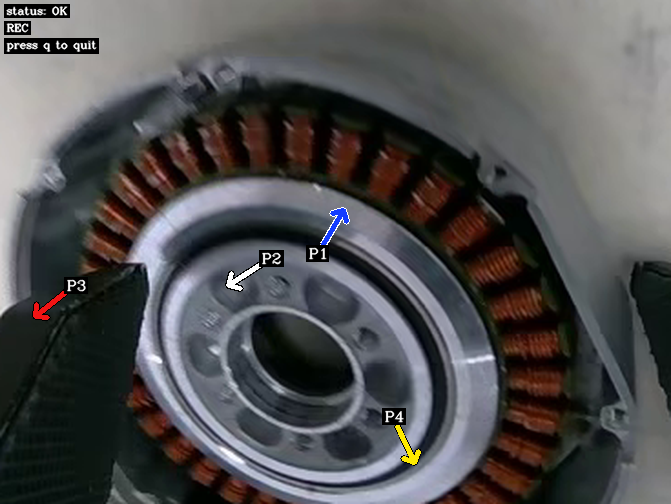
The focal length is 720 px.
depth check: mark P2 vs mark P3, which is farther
mark P2
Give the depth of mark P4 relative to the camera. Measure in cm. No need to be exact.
11
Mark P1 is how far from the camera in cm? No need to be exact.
9
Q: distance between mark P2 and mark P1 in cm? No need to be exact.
2
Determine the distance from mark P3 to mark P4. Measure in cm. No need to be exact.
6
